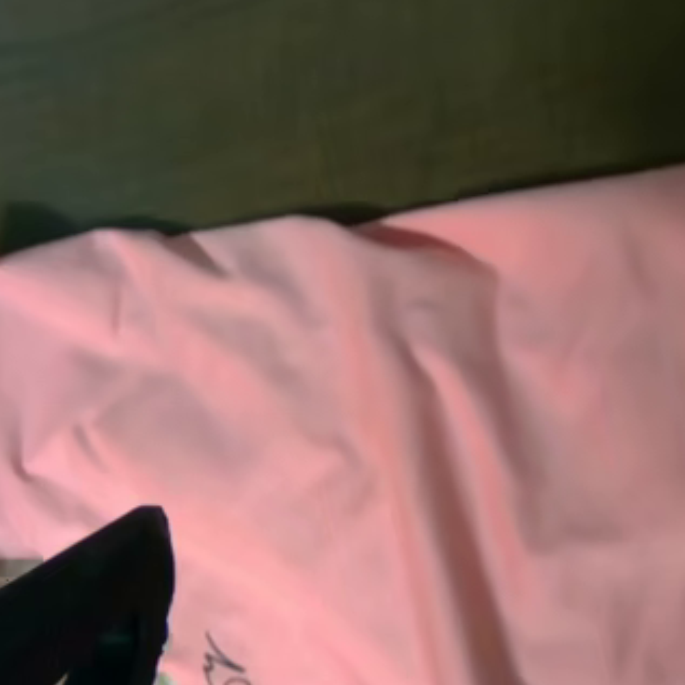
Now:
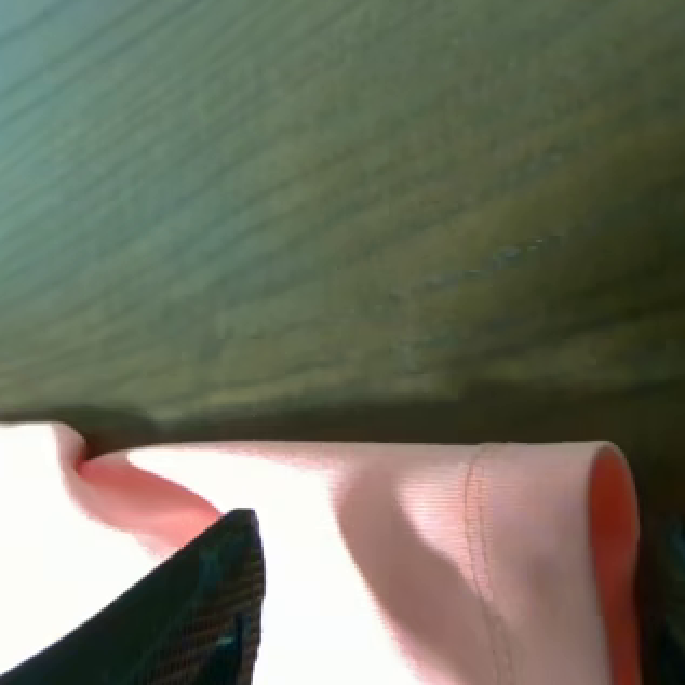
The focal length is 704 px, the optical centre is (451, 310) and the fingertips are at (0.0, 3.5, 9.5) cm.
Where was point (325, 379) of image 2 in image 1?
[521, 160]
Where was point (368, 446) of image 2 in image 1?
[579, 176]
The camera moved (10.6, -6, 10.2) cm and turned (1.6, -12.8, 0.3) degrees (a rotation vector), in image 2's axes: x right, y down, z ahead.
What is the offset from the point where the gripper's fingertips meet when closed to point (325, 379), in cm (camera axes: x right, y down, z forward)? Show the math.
In image 1: (521, 160)
Lens distortion: small
With the camera's turn undone = (521, 160) rotated by (-1.6, 12.8, -0.3) degrees = (685, 173)
Parallax in x = 685 - 325 = 360 px
Pixels from centre = 685 - 451 = 234 px
Depth = (focal length · move right - pixels from centre · move ahead) / parallax = (704 · 10.6 - 234 · 10.2) / 360 = (7462.4 - 2386.8) / 360 = 5075.6 / 360 = 14.1 cm
Right of the camera = (x - centre x) · depth / focal length = (325 - 451) · 14.1 / 704 = -2.5 cm
Down from the camera = (y - centre y) · depth / focal length = (379 - 310) · 14.1 / 704 = 1.4 cm
Offset = (right, down, depth) - fingertips = (-2.5, 1.4, 14.1) - (0.0, 3.5, 9.5) = (-2.5, -2.1, 4.6) cm
Between the fingers? no
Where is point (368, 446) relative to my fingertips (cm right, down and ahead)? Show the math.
In image 1: (579, 176)
Lens distortion: small
With the camera's turn undone = (579, 176) rotated by (-1.6, 12.8, -0.3) degrees = (749, 187)
Parallax in x = 749 - 368 = 381 px
Pixels from centre = 749 - 451 = 298 px
Depth = (focal length · move right - pixels from centre · move ahead) / parallax = (704 · 10.6 - 298 · 10.2) / 381 = (7462.4 - 3039.6) / 381 = 4422.8 / 381 = 11.6 cm
Right of the camera = (x - centre x) · depth / focal length = (368 - 451) · 11.6 / 704 = -1.4 cm
Down from the camera = (y - centre y) · depth / focal length = (446 - 310) · 11.6 / 704 = 2.2 cm
Offset = (right, down, depth) - fingertips = (-1.4, 2.2, 11.6) - (0.0, 3.5, 9.5) = (-1.4, -1.3, 2.1) cm
Between the fingers? no
